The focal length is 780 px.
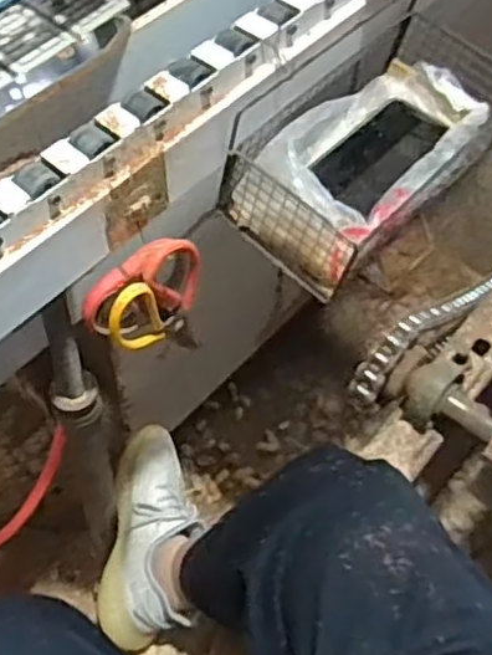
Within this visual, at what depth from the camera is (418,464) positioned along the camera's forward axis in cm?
75.9

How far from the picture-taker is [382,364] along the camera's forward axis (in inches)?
28.44

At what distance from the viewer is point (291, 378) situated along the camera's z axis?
4.928ft

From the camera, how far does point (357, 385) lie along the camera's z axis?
0.74 metres

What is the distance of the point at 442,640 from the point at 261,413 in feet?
3.11

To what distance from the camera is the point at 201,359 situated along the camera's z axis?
1315mm

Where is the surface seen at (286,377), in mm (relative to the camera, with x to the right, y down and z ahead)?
(72, 90, 1500)

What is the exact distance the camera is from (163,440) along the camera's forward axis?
1033 millimetres

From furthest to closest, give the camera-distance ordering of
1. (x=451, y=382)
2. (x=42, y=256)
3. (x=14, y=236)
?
(x=451, y=382), (x=42, y=256), (x=14, y=236)

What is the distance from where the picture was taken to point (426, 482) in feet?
4.05

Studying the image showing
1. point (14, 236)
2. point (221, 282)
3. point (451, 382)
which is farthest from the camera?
point (221, 282)

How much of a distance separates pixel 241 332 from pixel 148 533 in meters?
0.48

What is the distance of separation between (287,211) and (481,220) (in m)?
1.24

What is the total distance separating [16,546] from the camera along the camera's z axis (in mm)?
1304

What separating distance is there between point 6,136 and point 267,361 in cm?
98.2

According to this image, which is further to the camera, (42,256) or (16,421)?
(16,421)

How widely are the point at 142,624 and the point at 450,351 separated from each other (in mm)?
460

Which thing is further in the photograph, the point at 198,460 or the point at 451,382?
the point at 198,460

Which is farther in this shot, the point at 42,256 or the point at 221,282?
the point at 221,282

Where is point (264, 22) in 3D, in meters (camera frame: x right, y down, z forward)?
(0.014, -0.241, 0.601)

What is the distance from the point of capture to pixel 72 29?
595 mm

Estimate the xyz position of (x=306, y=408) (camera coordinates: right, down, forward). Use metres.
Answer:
(0.108, 0.146, 1.489)

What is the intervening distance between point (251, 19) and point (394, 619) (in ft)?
1.46
